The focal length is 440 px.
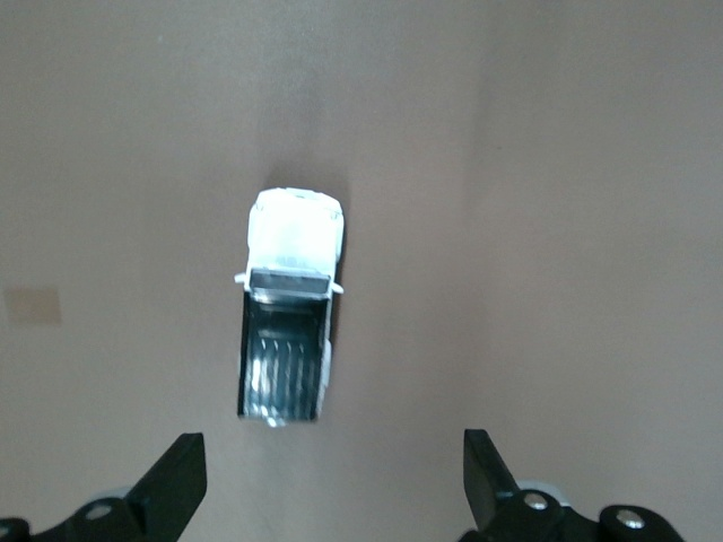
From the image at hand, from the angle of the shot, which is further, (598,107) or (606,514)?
(598,107)

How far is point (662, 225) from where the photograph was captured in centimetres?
28.5

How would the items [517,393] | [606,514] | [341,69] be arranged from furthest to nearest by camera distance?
[517,393]
[341,69]
[606,514]

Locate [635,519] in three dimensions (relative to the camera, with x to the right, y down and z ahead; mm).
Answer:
(58, 53, 93)

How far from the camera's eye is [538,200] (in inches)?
10.73

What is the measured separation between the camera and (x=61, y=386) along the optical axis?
0.266 meters

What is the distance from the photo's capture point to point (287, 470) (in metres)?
0.294

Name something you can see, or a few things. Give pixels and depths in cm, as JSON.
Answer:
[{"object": "jeep", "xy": [289, 321], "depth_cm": 22.6}]

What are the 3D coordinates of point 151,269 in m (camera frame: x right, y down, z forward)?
(-0.126, -0.004, 0.257)

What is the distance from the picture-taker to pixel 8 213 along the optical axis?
242 mm

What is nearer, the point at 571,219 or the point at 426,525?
the point at 571,219

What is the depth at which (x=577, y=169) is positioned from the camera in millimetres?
271

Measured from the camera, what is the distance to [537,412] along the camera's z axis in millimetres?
305

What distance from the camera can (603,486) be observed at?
0.324 meters

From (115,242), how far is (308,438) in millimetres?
171

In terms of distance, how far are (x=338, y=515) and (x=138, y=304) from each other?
0.644ft

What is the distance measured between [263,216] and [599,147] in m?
0.208

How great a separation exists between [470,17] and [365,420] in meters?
0.254
